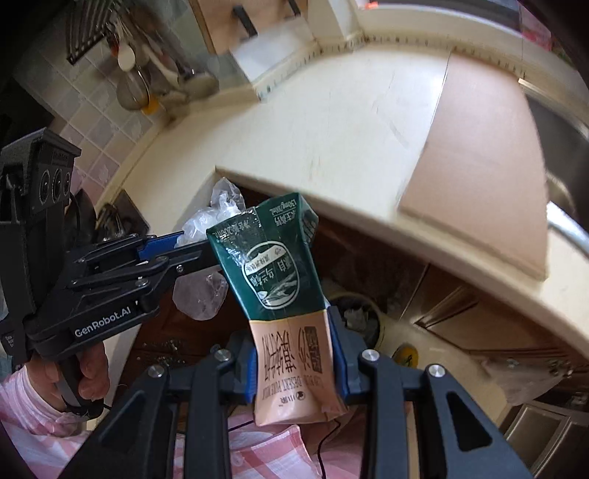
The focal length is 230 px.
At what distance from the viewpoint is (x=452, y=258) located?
0.159 m

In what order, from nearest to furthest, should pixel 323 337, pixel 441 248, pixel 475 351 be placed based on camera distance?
pixel 323 337
pixel 441 248
pixel 475 351

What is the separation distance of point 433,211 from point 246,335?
0.581 feet

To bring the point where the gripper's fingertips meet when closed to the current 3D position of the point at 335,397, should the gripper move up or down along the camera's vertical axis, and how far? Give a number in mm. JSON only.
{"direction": "down", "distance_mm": 22}

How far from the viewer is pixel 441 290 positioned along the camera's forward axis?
0.284m

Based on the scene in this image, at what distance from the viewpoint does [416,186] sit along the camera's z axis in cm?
18.4

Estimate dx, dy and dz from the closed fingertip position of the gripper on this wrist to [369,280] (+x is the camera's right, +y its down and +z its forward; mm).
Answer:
(160, 25, 344)

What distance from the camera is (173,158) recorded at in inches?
17.66

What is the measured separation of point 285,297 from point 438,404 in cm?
7.3

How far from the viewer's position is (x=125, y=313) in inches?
3.48

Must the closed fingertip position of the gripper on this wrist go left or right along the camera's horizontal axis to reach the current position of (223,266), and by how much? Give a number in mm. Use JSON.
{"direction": "left", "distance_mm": 32}

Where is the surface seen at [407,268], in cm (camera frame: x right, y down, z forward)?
(13.5, 1.9, 24.9)

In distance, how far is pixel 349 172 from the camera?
0.229 metres

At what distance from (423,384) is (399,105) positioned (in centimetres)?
32.8

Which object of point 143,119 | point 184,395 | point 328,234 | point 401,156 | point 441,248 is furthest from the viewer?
point 143,119

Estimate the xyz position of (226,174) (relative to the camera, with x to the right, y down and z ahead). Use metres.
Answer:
(-0.110, -0.124, 0.334)

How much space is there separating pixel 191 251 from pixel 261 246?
7.0cm

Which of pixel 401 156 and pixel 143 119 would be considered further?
pixel 143 119

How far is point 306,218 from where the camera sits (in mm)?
106

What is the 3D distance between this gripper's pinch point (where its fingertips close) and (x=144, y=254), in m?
0.124

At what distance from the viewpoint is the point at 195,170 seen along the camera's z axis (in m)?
0.370

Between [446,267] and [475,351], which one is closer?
[446,267]

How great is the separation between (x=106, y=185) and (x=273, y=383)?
873 mm

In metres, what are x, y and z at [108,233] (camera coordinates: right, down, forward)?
(-0.485, -0.048, 0.433)

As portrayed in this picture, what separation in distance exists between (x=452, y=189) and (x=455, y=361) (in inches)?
31.81

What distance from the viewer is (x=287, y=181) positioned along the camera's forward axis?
0.259 m
